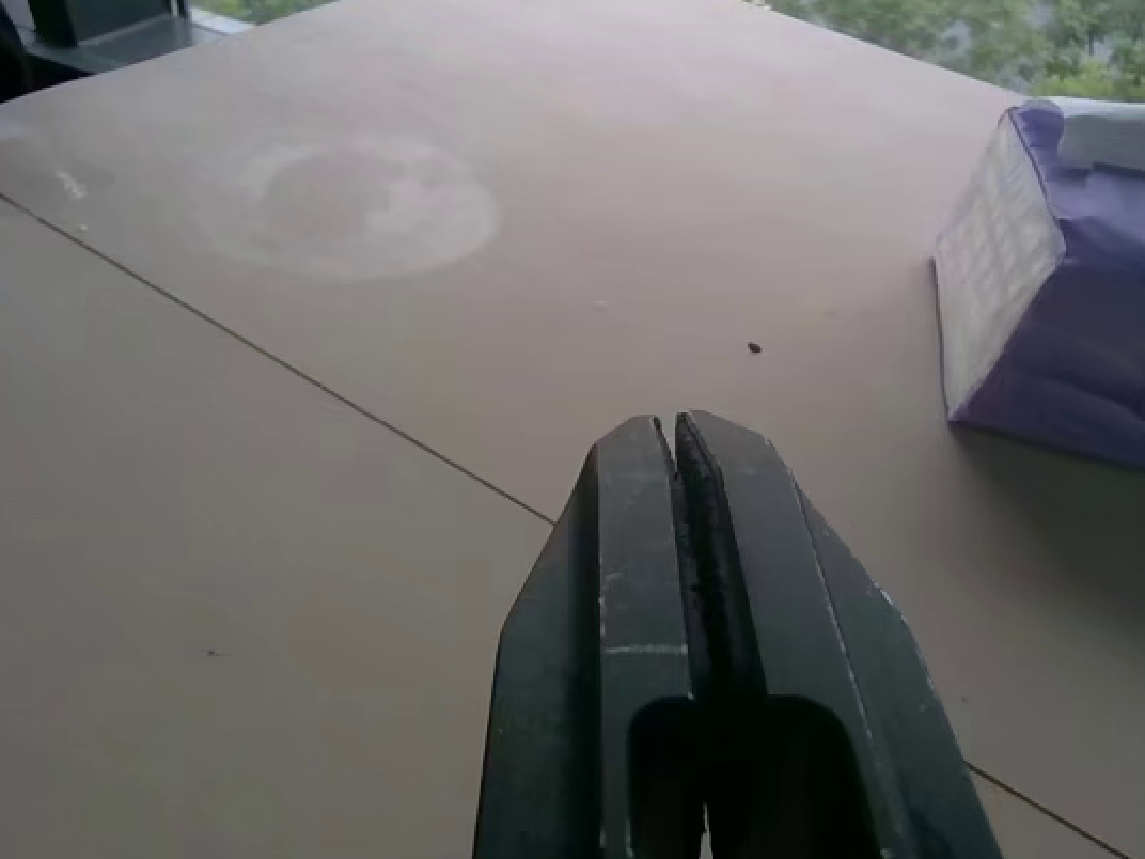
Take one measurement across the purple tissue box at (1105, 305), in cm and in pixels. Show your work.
Actual span ≈ 11.2 cm
Edges: (1105, 103), (1105, 462)
Apparent span = 462 - 103 = 359 px
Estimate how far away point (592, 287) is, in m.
0.28
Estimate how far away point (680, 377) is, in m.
0.25
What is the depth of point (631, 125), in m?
0.38
